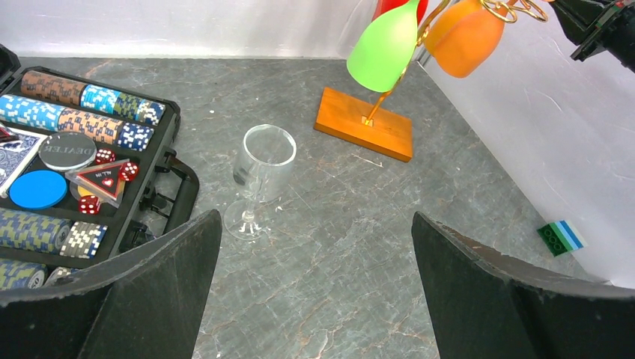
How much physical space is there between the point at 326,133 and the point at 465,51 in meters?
0.282

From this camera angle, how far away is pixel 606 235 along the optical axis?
2.198 feet

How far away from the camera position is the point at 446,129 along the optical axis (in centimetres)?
80.1

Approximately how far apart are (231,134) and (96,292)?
0.529m

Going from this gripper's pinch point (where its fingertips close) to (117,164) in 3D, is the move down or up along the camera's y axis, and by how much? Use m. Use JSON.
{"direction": "up", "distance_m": 0.039}

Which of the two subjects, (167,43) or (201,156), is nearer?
(201,156)

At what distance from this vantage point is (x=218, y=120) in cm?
57.9

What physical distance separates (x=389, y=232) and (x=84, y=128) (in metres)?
0.478

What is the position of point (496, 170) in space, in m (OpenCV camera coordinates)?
(0.422, -0.025, 0.778)

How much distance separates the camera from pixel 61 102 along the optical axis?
0.439 metres

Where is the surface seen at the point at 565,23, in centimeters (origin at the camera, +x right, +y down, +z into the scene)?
(32.3, -20.9, 42.6)

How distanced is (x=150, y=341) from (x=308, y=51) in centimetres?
78.2

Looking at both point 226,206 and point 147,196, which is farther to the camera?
point 226,206

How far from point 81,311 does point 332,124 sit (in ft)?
1.975

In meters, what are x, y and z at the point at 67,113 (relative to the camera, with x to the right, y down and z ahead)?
(-0.330, -0.087, 0.415)

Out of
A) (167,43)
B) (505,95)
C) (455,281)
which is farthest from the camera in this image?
(505,95)

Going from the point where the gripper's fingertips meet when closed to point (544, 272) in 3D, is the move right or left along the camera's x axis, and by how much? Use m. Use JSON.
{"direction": "right", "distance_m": 0.059}

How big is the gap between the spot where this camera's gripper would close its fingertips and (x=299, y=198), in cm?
39.6

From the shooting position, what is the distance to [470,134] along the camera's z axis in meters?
0.829

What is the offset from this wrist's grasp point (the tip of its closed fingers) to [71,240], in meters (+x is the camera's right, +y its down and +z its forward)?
(-0.264, 0.045, 0.189)

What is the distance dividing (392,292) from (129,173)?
40.9 centimetres

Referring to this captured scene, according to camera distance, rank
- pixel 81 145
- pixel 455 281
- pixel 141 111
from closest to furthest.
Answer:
1. pixel 455 281
2. pixel 81 145
3. pixel 141 111

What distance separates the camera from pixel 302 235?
1.661ft

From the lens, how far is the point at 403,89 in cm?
84.0

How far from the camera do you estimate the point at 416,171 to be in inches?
26.66

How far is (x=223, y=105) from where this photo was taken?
604 millimetres

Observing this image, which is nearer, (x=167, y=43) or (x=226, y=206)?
(x=226, y=206)
